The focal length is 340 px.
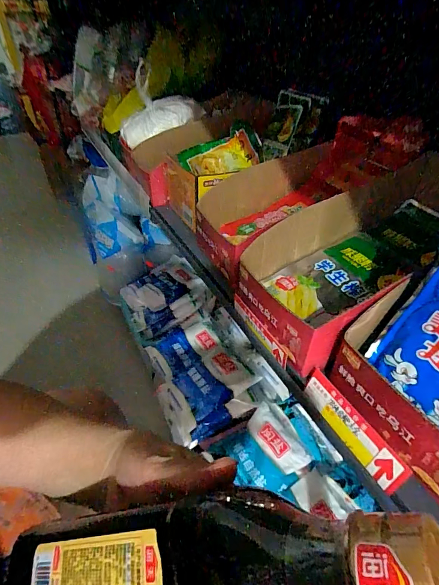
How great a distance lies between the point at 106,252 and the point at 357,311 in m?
0.690

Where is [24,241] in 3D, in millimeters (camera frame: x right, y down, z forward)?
(-697, -181, 1204)

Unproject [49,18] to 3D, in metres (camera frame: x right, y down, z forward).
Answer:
(-0.519, -0.835, 1.026)

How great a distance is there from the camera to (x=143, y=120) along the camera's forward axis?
23.04 inches

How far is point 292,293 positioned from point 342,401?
0.390 ft

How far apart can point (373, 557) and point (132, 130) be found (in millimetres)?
647

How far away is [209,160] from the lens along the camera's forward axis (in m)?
0.513

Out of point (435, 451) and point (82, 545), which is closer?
point (82, 545)

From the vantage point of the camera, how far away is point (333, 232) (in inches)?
14.73

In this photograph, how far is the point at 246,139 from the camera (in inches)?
20.07

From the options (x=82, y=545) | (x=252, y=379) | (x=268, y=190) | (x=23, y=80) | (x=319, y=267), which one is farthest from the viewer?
(x=23, y=80)

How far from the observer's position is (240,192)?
447mm

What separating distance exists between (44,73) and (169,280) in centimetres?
99.6

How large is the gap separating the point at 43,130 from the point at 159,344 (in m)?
1.300

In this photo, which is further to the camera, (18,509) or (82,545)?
(18,509)

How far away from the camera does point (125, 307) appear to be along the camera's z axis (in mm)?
789

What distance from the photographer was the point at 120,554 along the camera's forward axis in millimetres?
149

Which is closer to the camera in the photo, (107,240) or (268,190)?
(268,190)

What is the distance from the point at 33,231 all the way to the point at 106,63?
0.608m

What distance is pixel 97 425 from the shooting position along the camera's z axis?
26.1 centimetres

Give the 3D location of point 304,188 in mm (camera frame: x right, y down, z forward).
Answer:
(114, -140, 453)

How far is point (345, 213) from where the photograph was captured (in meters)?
0.373

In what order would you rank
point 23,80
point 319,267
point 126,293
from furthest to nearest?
point 23,80 → point 126,293 → point 319,267
